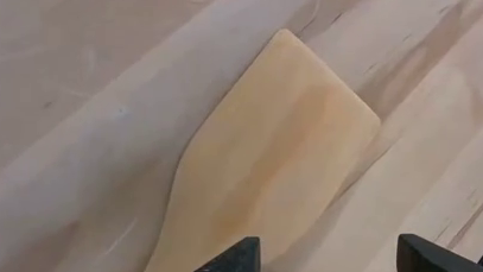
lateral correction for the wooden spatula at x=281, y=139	left
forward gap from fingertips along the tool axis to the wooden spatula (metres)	0.066
